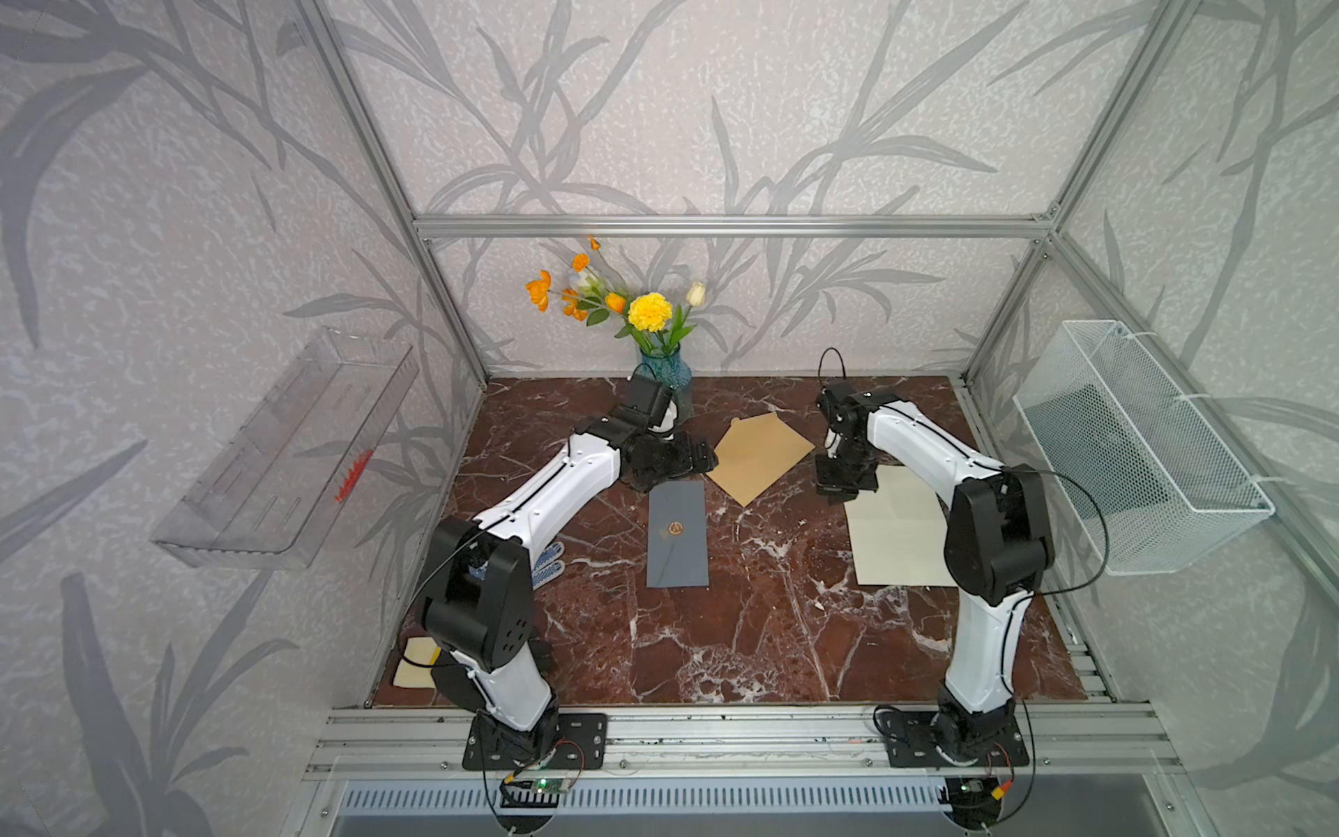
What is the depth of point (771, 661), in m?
0.825
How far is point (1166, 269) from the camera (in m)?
0.756
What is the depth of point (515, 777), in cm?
70.4
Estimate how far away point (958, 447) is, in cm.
60.0
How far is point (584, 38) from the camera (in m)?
0.757
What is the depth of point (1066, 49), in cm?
77.2
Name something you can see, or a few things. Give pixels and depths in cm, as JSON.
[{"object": "yellow orange flower bouquet", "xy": [588, 292], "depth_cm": 102.9}, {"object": "left green circuit board", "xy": [558, 787], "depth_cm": 70.9}, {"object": "right circuit board", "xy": [973, 804], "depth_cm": 70.2}, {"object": "white wire mesh basket", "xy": [1169, 501], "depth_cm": 60.7}]
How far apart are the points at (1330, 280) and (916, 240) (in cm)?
56.4
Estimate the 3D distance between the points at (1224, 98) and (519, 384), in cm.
130.2
